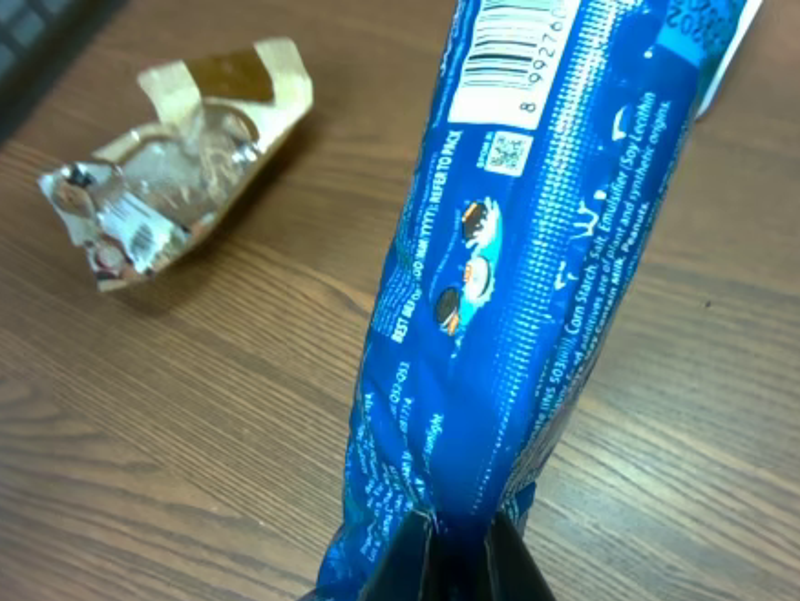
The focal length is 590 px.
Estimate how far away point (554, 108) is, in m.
0.080
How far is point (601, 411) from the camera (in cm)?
36.7
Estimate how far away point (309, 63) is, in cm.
49.5
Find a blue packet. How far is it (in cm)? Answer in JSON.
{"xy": [574, 79], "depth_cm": 7.9}
